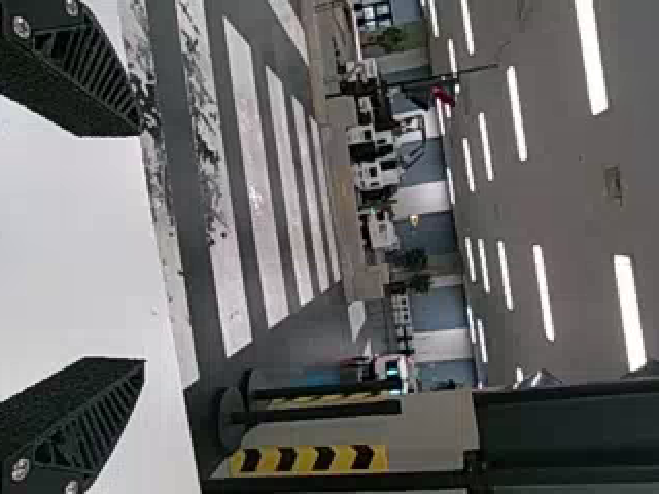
1. From the camera, how far is the surface at (260, 439)? Round it.
around 2.4 metres
2. Is the surface at (291, 167) in excess of 10 metres from the lens? True or false?
false
3. Say the depth of the surface at (404, 457). Round it.
around 2.1 metres
4. At what distance from the camera does the surface at (318, 233) appear? Round it.
around 5.3 metres
5. If I'm looking through this camera, how far away is the surface at (171, 204)? Round it.
around 2.0 metres
6. Would the surface at (585, 114) be more than 7.9 metres from the camera in this shot? True or false?
false
7. Is it more than 0.23 metres from the camera to the surface at (7, 334)? True or false?
true
